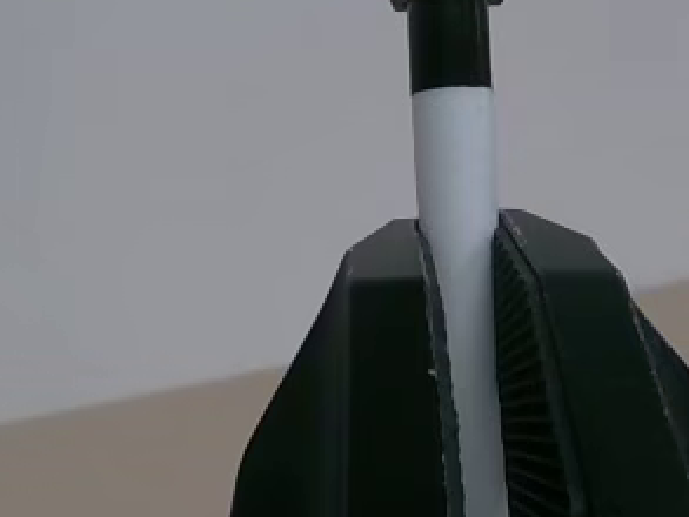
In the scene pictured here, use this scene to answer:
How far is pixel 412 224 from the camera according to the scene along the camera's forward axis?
0.318 ft

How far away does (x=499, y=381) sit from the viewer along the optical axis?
0.292 ft

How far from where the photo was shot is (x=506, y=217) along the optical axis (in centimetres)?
9.3

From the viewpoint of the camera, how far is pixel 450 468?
6.3 cm

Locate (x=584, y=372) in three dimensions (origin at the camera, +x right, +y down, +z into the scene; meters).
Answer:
(0.017, 0.008, 0.067)

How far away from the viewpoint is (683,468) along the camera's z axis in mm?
62

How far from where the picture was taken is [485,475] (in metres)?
0.090

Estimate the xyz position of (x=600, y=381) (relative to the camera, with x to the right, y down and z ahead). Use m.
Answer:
(0.018, 0.009, 0.067)

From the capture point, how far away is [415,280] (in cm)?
7.7

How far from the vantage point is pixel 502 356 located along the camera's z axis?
0.287 ft

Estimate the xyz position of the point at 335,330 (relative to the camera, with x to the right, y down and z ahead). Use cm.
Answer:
(-0.1, 0.5, 7.3)

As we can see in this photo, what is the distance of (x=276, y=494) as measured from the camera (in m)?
0.064

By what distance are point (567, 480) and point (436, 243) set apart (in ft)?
0.116
